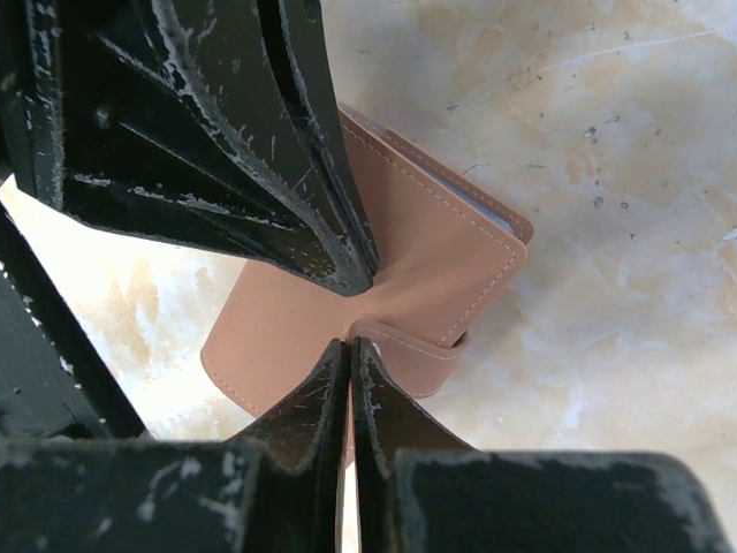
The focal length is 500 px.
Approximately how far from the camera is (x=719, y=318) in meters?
0.156

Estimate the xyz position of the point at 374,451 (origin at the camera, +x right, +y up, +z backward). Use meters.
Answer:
(0.001, -0.025, -0.071)

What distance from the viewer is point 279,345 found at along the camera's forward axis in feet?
0.566

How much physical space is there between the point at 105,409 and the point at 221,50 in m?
0.222

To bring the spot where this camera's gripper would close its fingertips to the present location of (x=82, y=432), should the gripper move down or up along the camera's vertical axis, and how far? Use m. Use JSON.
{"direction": "down", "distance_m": 0.055}

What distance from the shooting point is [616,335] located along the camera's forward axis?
166 mm

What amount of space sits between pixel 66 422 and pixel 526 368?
22.0 centimetres

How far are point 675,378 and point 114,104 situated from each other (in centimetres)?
18.0

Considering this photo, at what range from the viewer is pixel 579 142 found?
15.1 cm

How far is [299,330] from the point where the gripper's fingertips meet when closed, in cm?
2.7

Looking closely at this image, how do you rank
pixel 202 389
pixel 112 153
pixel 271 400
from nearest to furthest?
pixel 112 153 → pixel 271 400 → pixel 202 389

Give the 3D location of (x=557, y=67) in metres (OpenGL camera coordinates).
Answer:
(0.056, 0.061, -0.146)

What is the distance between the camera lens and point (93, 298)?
0.712ft

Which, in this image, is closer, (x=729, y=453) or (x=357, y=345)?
(x=357, y=345)

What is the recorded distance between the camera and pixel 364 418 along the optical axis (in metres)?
0.087

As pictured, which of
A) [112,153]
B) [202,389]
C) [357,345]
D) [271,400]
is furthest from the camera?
[202,389]

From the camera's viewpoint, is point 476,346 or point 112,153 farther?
point 476,346

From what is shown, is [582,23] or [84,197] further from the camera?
[582,23]

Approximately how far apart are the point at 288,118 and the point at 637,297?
12.8cm

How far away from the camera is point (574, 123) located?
0.491 ft

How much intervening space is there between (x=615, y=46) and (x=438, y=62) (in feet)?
0.165

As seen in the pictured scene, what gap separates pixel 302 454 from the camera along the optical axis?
0.068m

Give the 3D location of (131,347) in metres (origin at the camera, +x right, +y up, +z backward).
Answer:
(-0.106, -0.032, -0.220)

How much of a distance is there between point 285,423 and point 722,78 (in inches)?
5.80

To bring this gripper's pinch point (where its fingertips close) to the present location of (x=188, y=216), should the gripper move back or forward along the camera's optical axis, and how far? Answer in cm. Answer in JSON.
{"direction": "back", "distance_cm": 2.1}

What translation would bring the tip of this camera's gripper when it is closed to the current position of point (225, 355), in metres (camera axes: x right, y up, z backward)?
(-0.047, -0.007, -0.032)

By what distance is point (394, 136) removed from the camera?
0.161 meters
